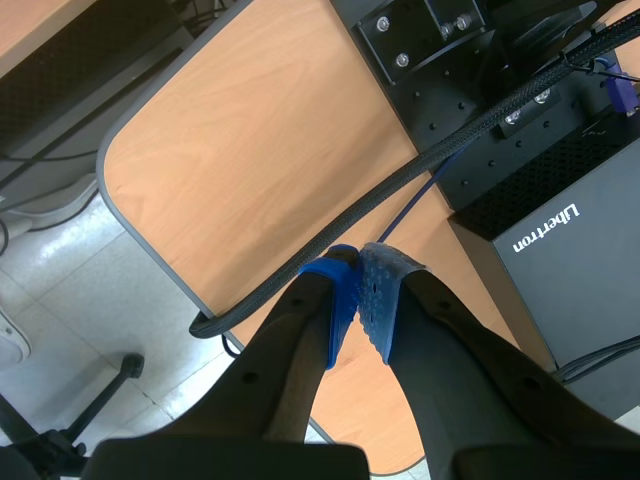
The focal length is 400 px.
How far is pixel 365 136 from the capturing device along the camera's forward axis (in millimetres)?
342

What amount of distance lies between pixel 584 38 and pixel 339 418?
15.88 inches

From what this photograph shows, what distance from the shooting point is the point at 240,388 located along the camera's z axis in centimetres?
6.5

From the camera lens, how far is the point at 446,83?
0.332m

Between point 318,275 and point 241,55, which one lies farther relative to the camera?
point 241,55

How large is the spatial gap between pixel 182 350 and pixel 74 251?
41.6 centimetres

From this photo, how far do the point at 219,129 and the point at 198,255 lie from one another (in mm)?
111

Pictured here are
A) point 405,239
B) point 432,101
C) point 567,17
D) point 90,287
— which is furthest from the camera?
point 90,287

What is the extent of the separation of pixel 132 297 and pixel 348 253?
1152mm

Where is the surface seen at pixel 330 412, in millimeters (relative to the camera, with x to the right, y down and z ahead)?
(9, 181, 432)

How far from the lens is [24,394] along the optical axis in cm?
115.6

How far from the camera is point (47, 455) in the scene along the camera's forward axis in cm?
84.6

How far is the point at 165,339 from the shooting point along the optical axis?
1.181 m

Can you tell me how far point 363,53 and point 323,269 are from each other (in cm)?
26.6

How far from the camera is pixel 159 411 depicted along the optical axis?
1.258 m

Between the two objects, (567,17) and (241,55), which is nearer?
(567,17)

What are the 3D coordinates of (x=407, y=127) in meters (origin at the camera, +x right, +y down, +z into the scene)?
(0.074, -0.105, 0.341)

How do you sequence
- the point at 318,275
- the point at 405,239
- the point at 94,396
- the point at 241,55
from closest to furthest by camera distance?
the point at 318,275
the point at 241,55
the point at 405,239
the point at 94,396

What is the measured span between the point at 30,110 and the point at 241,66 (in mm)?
298

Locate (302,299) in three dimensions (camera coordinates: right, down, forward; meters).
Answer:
(-0.005, 0.012, 0.095)

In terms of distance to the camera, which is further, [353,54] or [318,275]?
[353,54]

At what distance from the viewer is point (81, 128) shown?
549mm

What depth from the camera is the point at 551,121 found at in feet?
1.167
